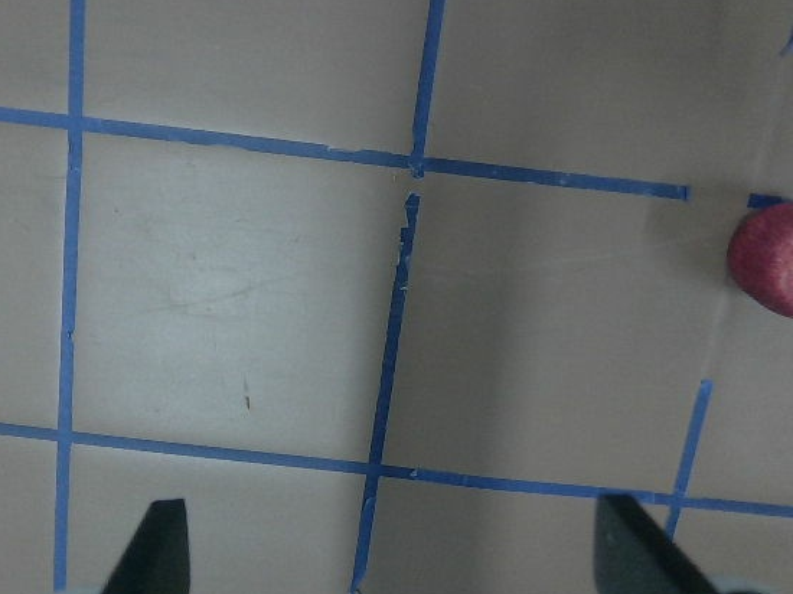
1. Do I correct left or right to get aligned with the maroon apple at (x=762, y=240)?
right
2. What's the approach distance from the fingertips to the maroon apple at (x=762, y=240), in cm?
29.1
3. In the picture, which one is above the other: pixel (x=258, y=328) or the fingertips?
pixel (x=258, y=328)
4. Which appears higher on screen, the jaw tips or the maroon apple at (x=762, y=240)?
the maroon apple at (x=762, y=240)
